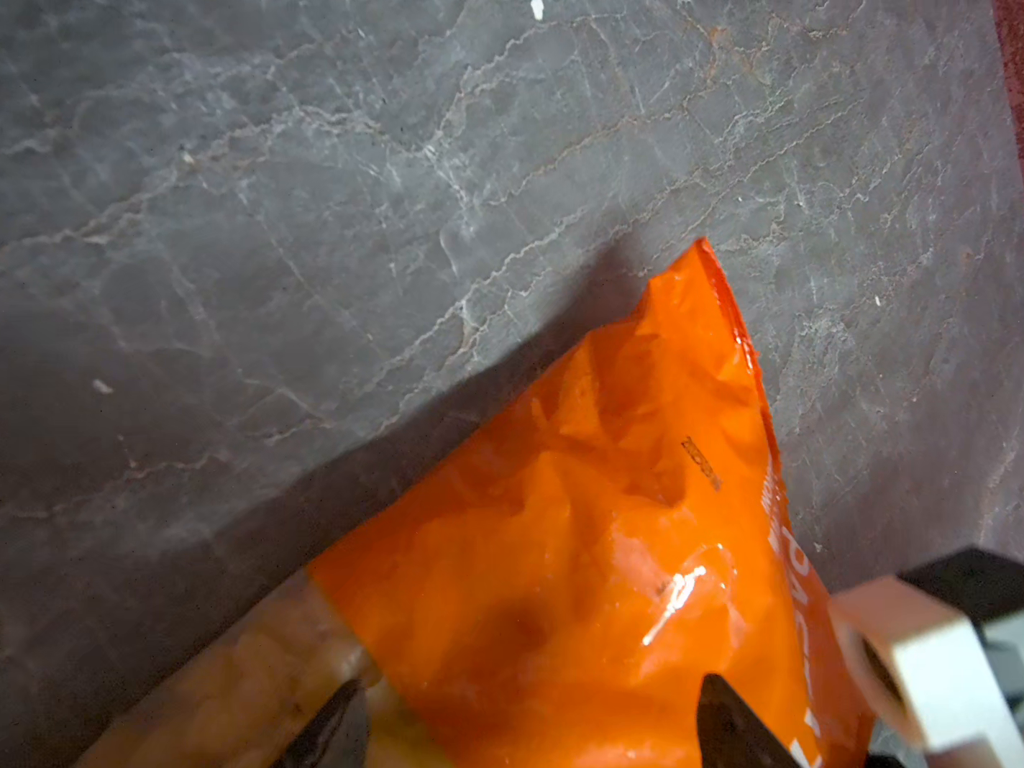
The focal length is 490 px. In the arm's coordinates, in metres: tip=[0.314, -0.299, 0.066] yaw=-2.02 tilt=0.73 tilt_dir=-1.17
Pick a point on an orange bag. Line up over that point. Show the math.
Orange bag: at (589, 564)
Spot straight below the gripper: (499, 684)
Gap right in the image ≈ 0.021 m
Gap up in the image ≈ 0.023 m
Image right, in the arm's axes = (cos(yaw), sin(yaw)) = (cos(-2.02), sin(-2.02)) = (-0.434, -0.901)
Image up, in the arm's axes = (-sin(yaw), cos(yaw)) = (0.901, -0.434)
Move = gap right · image right + gap up · image up = 0.021 · (-0.434, -0.901) + 0.023 · (0.901, -0.434) = (0.012, -0.029) m
Goal = tip + move = (0.314, -0.299) + (0.012, -0.029) = (0.326, -0.328) m
Length of the move = √(0.012² + (-0.029)²) = 0.031 m
Lined up already (within 0.02 m)? 0.031 ≥ 0.02, so no
